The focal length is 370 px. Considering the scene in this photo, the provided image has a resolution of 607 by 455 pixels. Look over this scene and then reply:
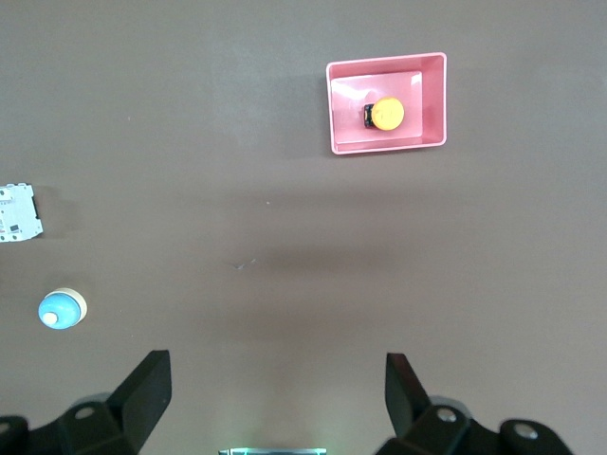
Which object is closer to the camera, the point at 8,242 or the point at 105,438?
the point at 105,438

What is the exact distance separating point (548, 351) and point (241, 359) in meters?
0.518

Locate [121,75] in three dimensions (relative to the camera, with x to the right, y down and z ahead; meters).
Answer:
(-0.253, -0.211, 0.500)

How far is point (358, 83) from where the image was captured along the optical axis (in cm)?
50.3

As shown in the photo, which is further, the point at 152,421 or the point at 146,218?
the point at 146,218

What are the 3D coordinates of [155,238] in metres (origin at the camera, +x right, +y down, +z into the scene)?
(-0.231, 0.014, 0.560)

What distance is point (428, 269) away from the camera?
0.575m

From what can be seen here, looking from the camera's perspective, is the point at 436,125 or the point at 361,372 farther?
the point at 361,372

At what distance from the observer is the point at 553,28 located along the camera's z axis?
488 mm

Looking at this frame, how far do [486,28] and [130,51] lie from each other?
18.91 inches

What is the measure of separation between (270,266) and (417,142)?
282 millimetres

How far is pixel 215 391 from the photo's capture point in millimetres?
631

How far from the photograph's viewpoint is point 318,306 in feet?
1.936

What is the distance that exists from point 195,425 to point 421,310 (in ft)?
1.458

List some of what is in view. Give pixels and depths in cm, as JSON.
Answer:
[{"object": "pink bin", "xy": [345, 105], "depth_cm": 51.1}, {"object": "yellow button", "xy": [386, 113], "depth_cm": 43.8}]

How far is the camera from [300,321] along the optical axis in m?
0.597

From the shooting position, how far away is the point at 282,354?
612mm

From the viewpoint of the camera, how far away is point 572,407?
2.104 feet
